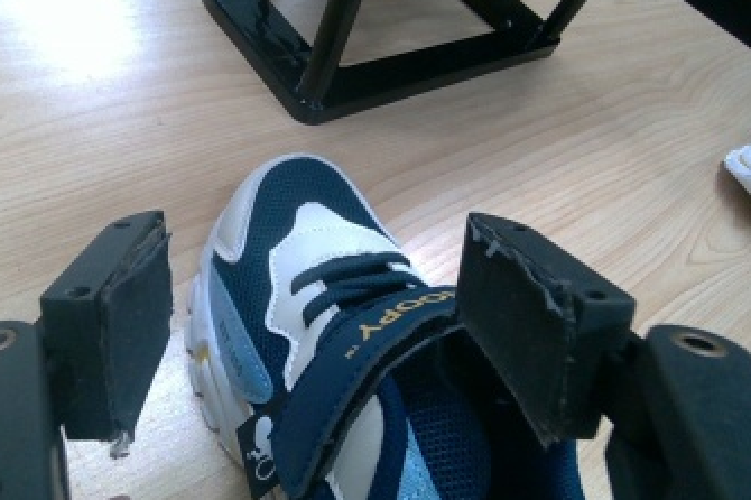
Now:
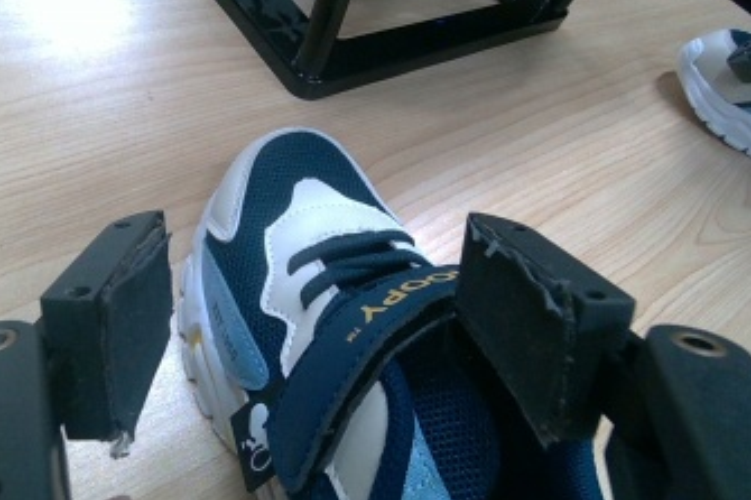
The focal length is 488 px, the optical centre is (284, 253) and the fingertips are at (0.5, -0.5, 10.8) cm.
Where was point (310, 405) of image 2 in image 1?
[312, 417]
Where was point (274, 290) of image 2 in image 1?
[278, 309]
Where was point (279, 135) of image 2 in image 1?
[282, 161]
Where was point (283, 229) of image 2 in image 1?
[286, 251]
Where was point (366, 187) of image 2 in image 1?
[365, 210]
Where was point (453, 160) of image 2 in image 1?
[450, 182]
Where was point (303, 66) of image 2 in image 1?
[306, 92]
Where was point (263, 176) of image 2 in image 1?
[267, 200]
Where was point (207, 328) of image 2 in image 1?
[214, 344]
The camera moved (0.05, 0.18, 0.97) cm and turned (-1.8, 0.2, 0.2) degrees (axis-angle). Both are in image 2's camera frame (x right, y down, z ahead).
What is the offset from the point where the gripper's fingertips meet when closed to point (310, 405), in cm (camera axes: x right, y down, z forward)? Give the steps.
Match in image 1: (312, 417)
Lens distortion: small
Without the rotation = (312, 417) rotated by (1.8, -0.2, -0.2) degrees = (311, 400)
Parallax in y = 400 - 405 = -5 px, too small to triangulate
Depth by eye: about 10.6 cm
Right of the camera = (x - centre x) * depth / focal length = (310 - 284) * 10.6 / 488 = 0.6 cm
Down from the camera = (y - centre y) * depth / focal length = (405 - 253) * 10.6 / 488 = 3.3 cm
From the fingertips = (right, down, depth) - fingertips = (0.6, 3.3, 10.6) - (0.5, -0.5, 10.8) = (0.1, 3.8, -0.2) cm
Is that point where the fingertips would close? no
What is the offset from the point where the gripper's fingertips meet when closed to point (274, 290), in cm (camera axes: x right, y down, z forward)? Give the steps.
Match in image 1: (278, 309)
Lens distortion: small
Without the rotation = (278, 309) rotated by (1.8, -0.2, -0.2) degrees = (276, 294)
Parallax in y = 294 - 290 = 4 px, too small to triangulate
Depth by eye: about 14.8 cm
Right of the camera = (x - centre x) * depth / focal length = (274 - 284) * 14.8 / 488 = -0.3 cm
Down from the camera = (y - centre y) * depth / focal length = (290 - 253) * 14.8 / 488 = 1.1 cm
From the fingertips = (right, down, depth) - fingertips = (-0.3, 1.1, 14.8) - (0.5, -0.5, 10.8) = (-0.8, 1.6, 4.0) cm
Is that point where the fingertips would close? no
